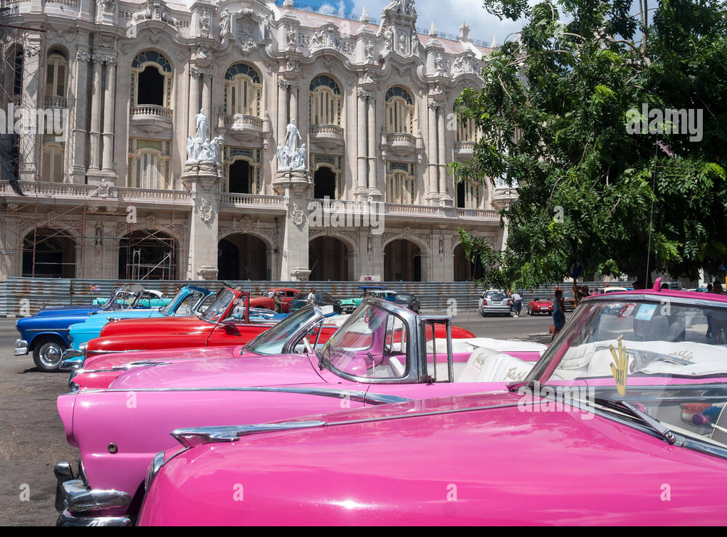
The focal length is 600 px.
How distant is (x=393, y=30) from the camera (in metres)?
38.7

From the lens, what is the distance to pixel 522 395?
9.73 feet

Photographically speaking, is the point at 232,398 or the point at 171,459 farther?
the point at 232,398

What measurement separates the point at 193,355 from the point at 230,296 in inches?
83.6

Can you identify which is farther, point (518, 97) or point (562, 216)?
point (518, 97)

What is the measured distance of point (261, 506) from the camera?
1825mm

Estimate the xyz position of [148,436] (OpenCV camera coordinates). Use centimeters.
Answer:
(-142, 110, 397)

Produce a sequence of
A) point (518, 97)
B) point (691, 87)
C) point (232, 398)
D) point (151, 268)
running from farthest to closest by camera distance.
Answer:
point (151, 268) > point (518, 97) > point (691, 87) > point (232, 398)

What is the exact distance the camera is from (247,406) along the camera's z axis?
415cm

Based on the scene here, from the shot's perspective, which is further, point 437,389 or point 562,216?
point 562,216

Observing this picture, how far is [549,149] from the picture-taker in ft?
43.5

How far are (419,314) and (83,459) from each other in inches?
97.3

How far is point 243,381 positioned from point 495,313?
28.8 meters

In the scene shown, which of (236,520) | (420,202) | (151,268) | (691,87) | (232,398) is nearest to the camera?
(236,520)

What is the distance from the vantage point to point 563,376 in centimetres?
301

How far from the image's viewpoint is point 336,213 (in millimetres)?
34383

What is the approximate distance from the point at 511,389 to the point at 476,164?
11069 millimetres

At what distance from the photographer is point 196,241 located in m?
30.1

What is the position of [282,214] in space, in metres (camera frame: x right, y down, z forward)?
(-4.43, -2.94, 32.65)

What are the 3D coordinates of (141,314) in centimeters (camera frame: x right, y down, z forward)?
(-411, 85, 1105)

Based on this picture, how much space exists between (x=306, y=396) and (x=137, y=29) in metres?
33.0

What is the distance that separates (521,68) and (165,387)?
13.5 metres

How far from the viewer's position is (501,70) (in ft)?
46.1
